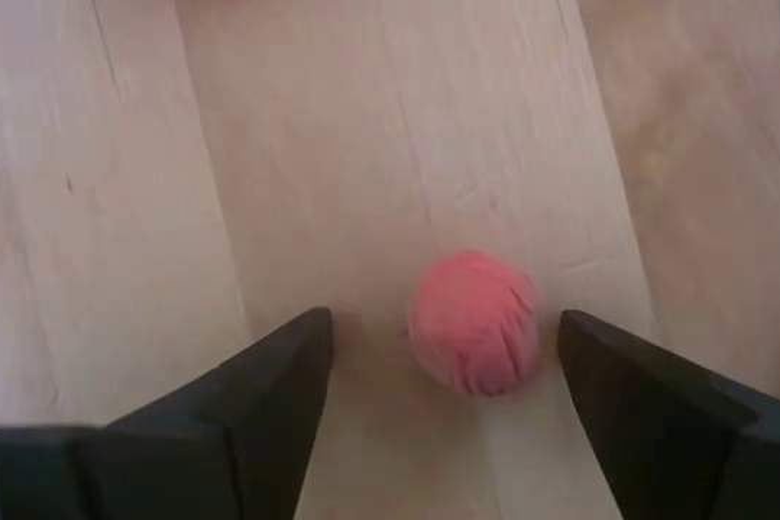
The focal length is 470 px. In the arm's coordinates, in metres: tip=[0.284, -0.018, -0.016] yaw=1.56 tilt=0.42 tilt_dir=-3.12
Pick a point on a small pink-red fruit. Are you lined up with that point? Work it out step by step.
Small pink-red fruit: at (472, 323)
Going straight down, the gripper lands at: (451, 337)
Offset right in the picture ~ 0.003 m
Offset up in the picture ~ 0.004 m
Picture right, in the arm's axes = (cos(yaw), sin(yaw)) = (cos(1.56), sin(1.56)) = (0.011, 1.000)
Picture up, in the arm's axes = (-sin(yaw), cos(yaw)) = (-1.000, 0.011)
Move = offset right * picture right + offset up * picture up = 0.003 * (0.011, 1.000) + 0.004 * (-1.000, 0.011) = (-0.004, 0.003) m
New position = tip + move = (0.284, -0.018) + (-0.004, 0.003) = (0.280, -0.015) m
Distance to move = sqrt((-0.004)**2 + 0.003**2) = 0.005 m
Lined up (within 0.02 m)? 0.005 < 0.02, so yes
